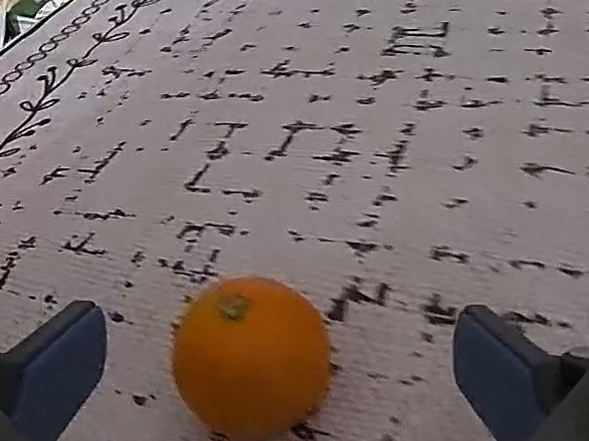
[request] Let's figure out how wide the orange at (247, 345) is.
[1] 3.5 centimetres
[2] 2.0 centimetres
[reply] 1
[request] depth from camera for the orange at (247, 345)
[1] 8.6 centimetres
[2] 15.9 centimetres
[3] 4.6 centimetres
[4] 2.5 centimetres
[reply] 2
